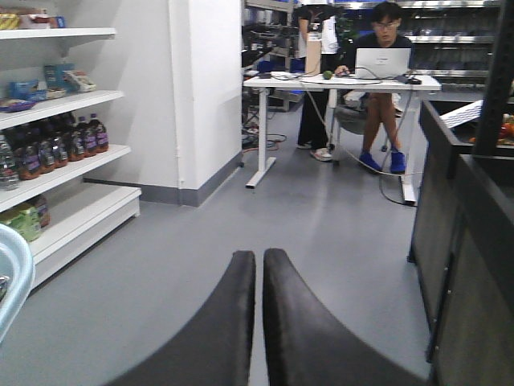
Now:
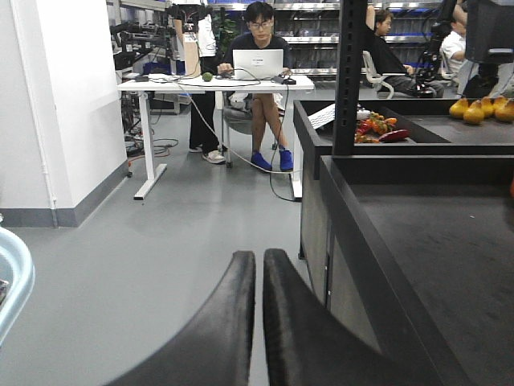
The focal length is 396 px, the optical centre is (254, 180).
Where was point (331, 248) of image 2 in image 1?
[457, 248]
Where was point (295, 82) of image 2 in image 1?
[420, 82]
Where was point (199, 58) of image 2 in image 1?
[321, 56]
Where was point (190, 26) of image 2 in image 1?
[316, 25]
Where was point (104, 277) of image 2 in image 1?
[222, 252]
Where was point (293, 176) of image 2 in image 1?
[404, 179]
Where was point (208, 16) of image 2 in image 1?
[333, 15]
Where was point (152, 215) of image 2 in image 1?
[263, 203]
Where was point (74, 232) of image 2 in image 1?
[194, 211]
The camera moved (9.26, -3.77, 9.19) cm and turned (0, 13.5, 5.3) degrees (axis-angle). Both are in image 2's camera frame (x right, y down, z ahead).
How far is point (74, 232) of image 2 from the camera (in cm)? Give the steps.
Match in image 1: (194, 211)
Lens distortion: small
With the camera's turn undone = (194, 211) rotated by (0, -13.5, -5.3) degrees = (97, 223)
Disparity in x = 97 - 74 = 23 px
Pixels from centre = 97 - 254 = -157 px
Depth = (focal length * move right - pixels from centre * move ahead) / disparity = (396 * 9.26 - (-157) * 9.19) / 23 = (3666.96 - (-1442.83)) / 23 = 5109.79 / 23 = 222.2 cm
